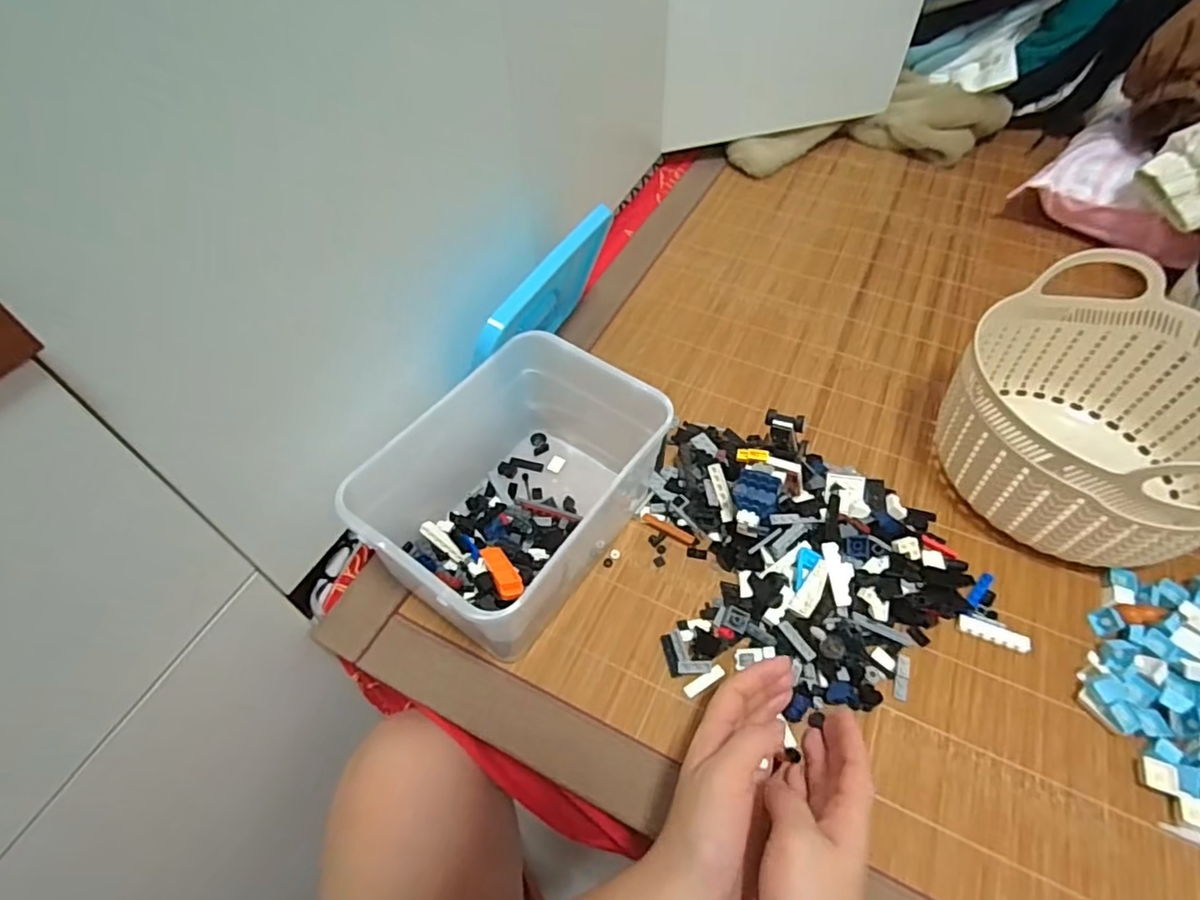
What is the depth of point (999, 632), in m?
0.44
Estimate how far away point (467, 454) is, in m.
0.40
